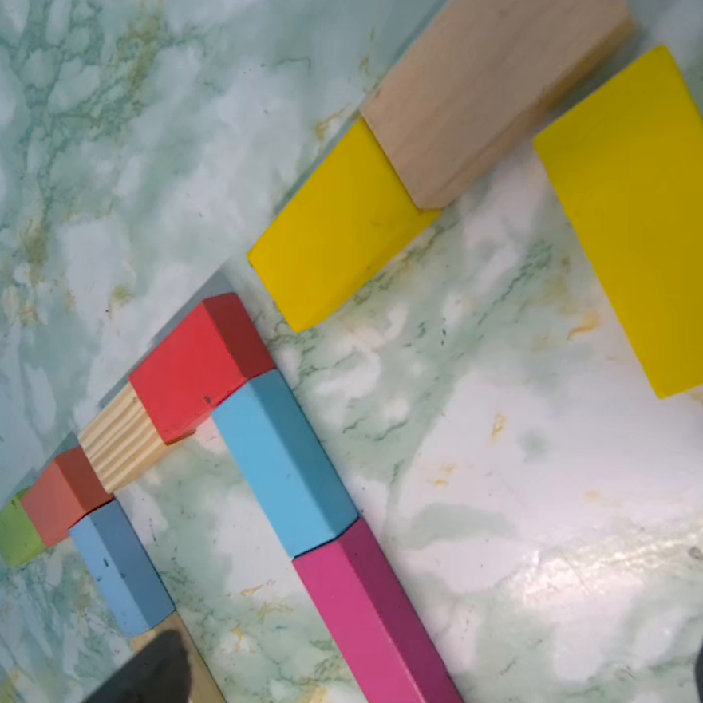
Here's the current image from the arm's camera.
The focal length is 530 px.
From where this photo was taken, how far away is the plain wood block located at (495, 52)?
[A] 63 mm
[B] 117 mm
B

Let's figure out how wide the yellow block located at (348, 227) is.
[A] 18 mm
[B] 31 mm
[C] 11 mm
[D] 7 mm
B

What's the distance to the yellow block located at (348, 227) from the camera position?
[A] 145 mm
[B] 318 mm
A

